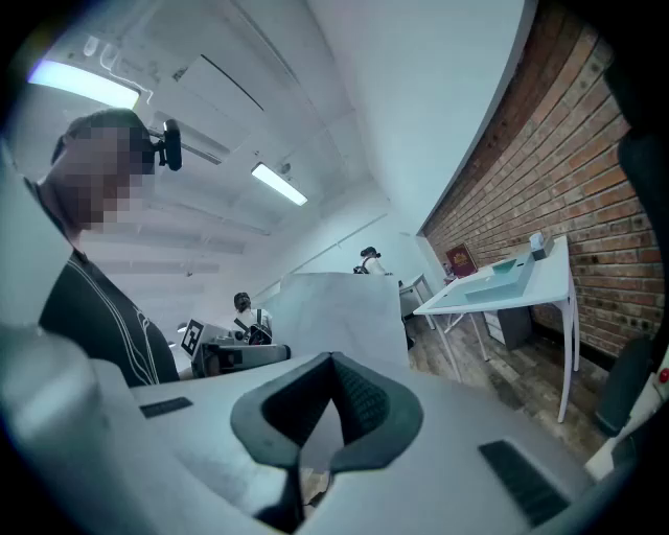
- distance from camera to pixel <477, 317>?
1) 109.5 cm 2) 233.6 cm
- 1
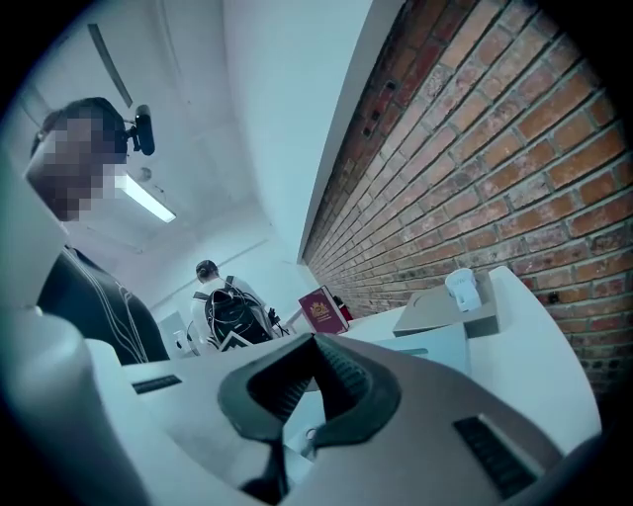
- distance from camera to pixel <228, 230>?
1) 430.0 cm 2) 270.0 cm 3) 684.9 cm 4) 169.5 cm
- 2
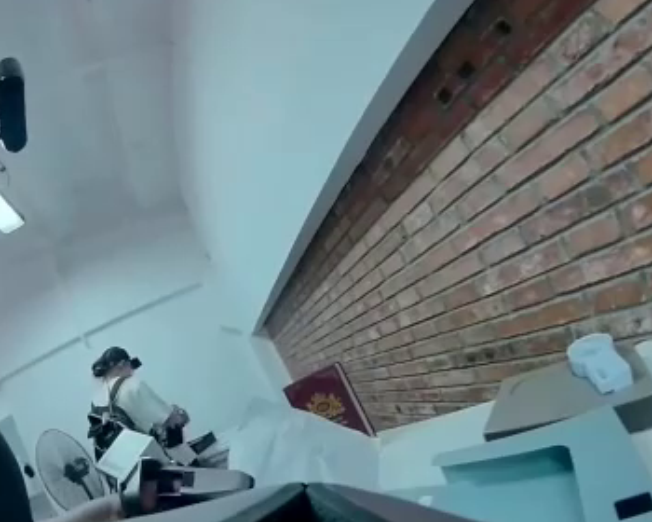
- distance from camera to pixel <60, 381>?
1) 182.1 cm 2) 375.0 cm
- 1
